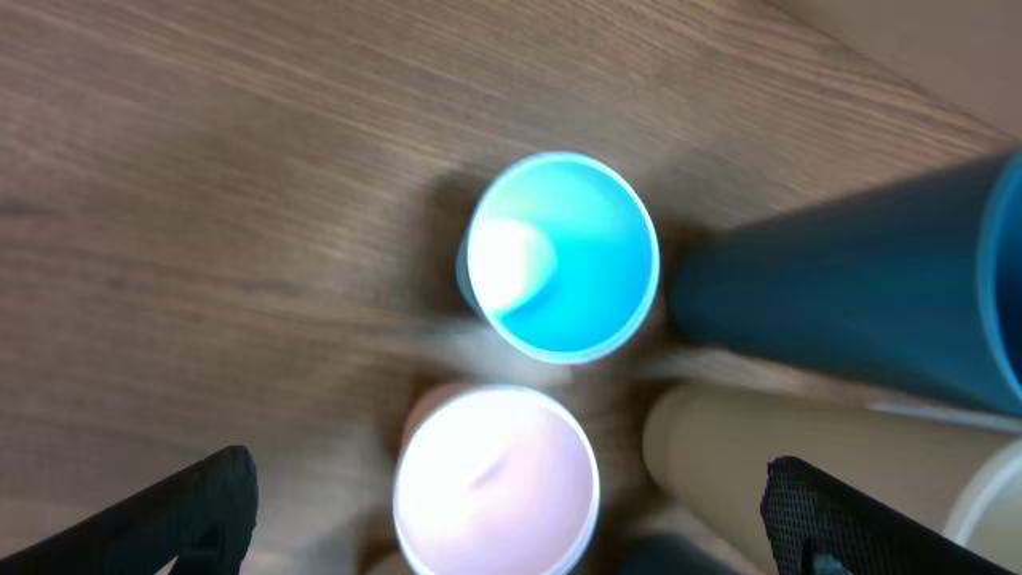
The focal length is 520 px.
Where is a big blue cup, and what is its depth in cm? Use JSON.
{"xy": [559, 192], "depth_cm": 22.2}
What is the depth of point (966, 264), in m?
0.14
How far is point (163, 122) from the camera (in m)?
0.23
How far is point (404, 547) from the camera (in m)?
0.18
